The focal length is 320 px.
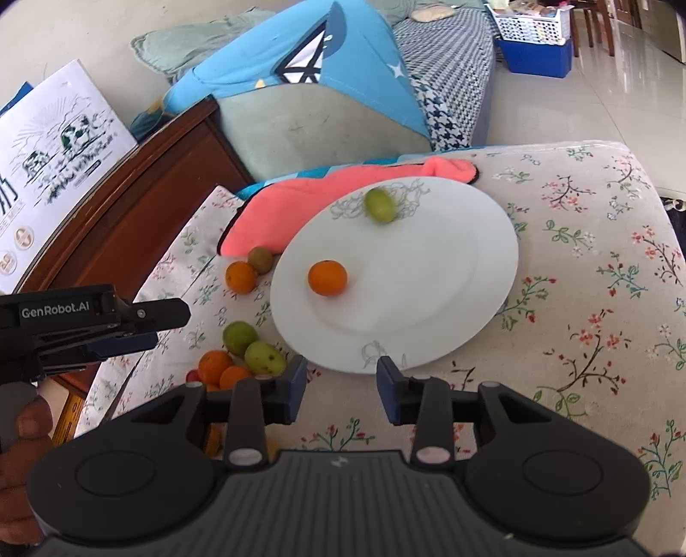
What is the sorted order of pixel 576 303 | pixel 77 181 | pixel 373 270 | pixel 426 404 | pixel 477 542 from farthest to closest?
pixel 77 181, pixel 373 270, pixel 576 303, pixel 426 404, pixel 477 542

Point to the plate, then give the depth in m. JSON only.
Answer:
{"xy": [428, 274], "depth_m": 0.233}

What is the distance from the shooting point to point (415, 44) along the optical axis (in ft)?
2.270

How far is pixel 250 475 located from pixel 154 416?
0.036 meters

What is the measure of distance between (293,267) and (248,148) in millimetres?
318

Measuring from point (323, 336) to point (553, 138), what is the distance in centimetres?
104.5

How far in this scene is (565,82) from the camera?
1.000 metres

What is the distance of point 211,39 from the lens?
23.80 inches

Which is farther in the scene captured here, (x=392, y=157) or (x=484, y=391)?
(x=392, y=157)

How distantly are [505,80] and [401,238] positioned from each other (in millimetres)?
1573

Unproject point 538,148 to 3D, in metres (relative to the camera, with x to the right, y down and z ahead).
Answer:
(0.225, -0.158, 0.283)

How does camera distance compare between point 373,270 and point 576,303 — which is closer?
point 576,303

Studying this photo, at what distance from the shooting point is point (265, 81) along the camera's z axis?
14.47 inches

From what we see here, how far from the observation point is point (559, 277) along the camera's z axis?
187mm

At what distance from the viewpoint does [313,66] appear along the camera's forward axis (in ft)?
1.074

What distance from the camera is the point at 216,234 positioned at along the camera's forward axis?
435 mm

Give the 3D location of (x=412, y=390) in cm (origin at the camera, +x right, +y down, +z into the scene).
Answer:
(2.3, 3.2, 9.6)

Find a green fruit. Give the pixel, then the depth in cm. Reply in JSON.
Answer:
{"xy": [380, 205], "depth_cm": 27.9}

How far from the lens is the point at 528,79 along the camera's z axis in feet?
3.702
